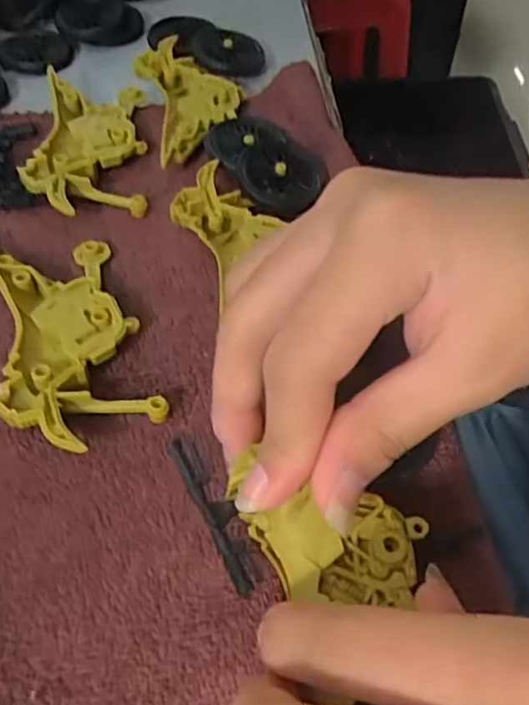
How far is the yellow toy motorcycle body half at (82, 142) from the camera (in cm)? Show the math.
Edges: (53, 70), (54, 209)
Real size: about 6.3 cm
Size in pixels = sqrt((54 - 53)^2 + (209 - 70)^2) = 139 px
Focal length: about 630 px
Distance = focal length * real size / size in pixels = 630 * 6.3 / 139 = 28.6 cm
